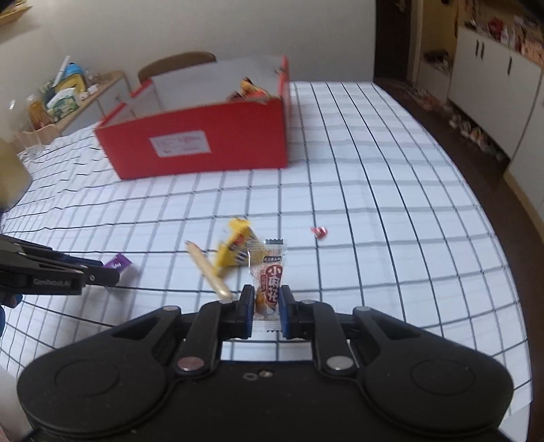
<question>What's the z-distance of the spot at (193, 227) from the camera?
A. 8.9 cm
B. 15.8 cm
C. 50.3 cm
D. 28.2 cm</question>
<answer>D.</answer>
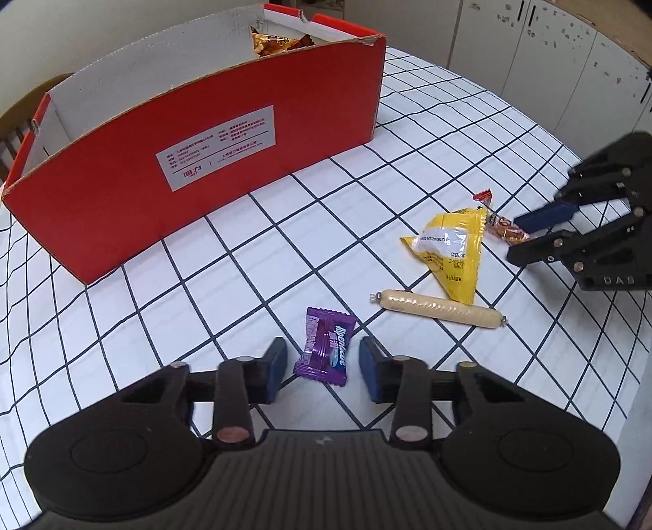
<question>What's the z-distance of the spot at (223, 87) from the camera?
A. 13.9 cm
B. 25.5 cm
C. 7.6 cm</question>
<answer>A.</answer>
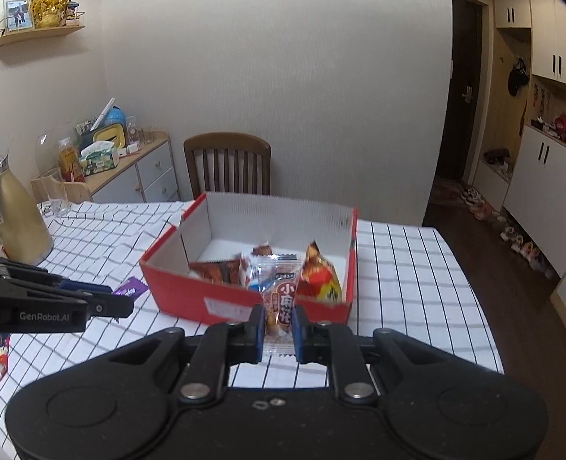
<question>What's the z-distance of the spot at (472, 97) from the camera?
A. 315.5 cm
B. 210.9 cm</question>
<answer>B.</answer>
